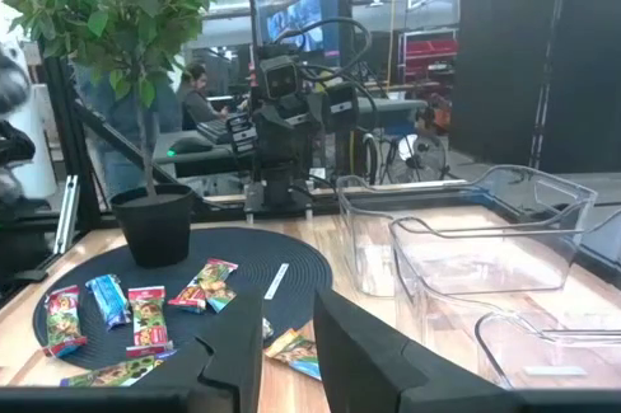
Relative to the gripper's fingertips, the chewy bar located at (65, 338) is positioned 19.6 cm left, 19.0 cm down and 25.1 cm forward.
